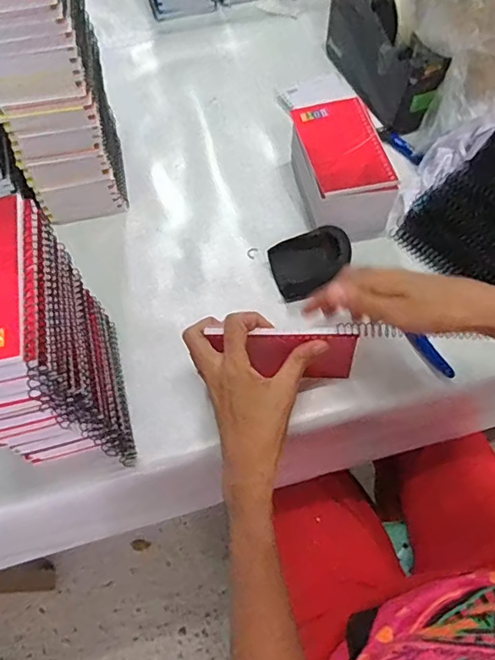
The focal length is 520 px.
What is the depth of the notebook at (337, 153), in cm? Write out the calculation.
Opposite edges: (290, 111), (396, 188)
True size ≈ 13.9 cm
Size in the image = √((396 - 290)² + (188 - 111)²) = 131 px
Distance = focal length · true size / size in the image = 520 · 13.9 / 131 = 55.2 cm
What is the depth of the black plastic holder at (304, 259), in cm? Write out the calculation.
Opposite edges: (272, 276), (351, 246)
True size ≈ 9.0 cm
Size in the image = √((351 - 272)² + (276 - 246)²) = 85 px
Distance = focal length · true size / size in the image = 520 · 9.0 / 85 = 55.1 cm
